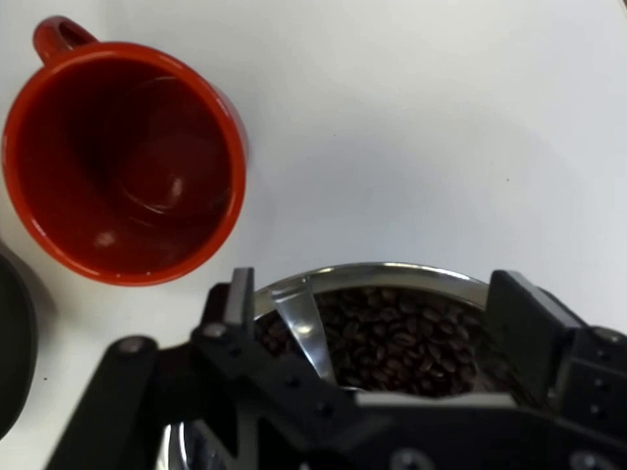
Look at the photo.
Measure the straight-line distance from the red cup @ (123, 164) to the point at (383, 250). I need it in millimeters. -> The distance is about 150 millimetres.
What's the straight distance from the point at (207, 183) over to the point at (491, 171)? I need it in millimeters. -> Straight line: 150 millimetres.
Is the gap between the camera and the red cup @ (123, 164) smaller than 100 millimetres? Answer yes or no. -> no
Quick one: depth of the point at (365, 88)? I need it in millimeters. -> Estimated at 246 millimetres.
